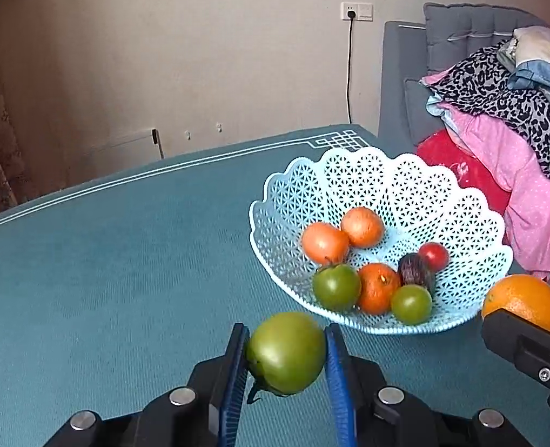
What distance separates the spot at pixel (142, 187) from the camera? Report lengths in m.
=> 0.425 meters.
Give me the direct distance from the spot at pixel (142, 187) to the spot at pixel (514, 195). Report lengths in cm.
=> The distance is about 119.2 centimeters.
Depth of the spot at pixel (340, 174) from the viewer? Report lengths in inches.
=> Approximately 13.4 inches.
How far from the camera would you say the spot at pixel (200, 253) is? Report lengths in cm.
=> Roughly 31.6 centimeters.
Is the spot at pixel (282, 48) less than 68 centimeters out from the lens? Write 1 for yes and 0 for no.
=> 0
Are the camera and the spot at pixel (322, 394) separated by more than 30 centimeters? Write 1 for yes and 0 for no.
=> 0
